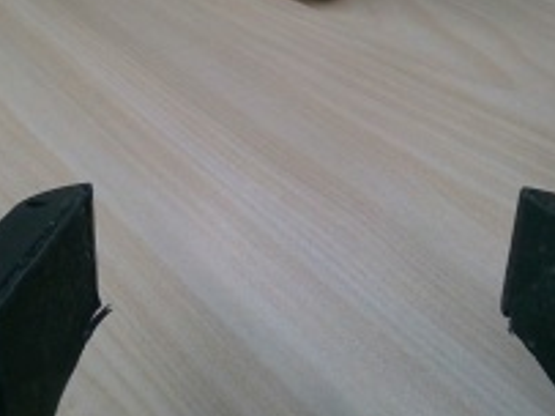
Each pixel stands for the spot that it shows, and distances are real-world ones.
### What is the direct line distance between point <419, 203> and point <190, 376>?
8.3 centimetres.

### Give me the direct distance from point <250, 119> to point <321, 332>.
8.2 centimetres.

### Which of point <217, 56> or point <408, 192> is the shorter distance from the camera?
Point <408, 192>.

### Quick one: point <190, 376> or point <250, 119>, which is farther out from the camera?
Point <250, 119>.

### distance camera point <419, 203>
18.0 centimetres.

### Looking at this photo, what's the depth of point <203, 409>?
14.4 centimetres.

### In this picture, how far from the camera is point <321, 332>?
15.5 centimetres.

